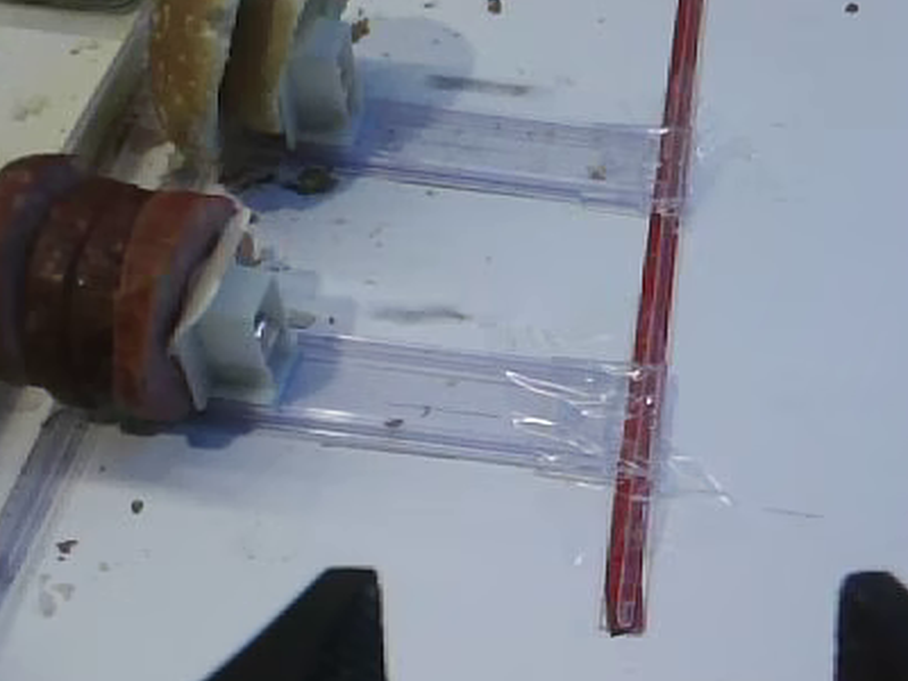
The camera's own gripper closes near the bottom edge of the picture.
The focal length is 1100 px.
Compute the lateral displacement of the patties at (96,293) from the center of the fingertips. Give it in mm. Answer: Left 130mm.
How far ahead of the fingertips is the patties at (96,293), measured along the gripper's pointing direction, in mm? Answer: 170mm.
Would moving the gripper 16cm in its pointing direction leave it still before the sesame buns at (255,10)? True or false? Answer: True.
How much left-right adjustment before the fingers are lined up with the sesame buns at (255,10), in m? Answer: Left 0.102m.
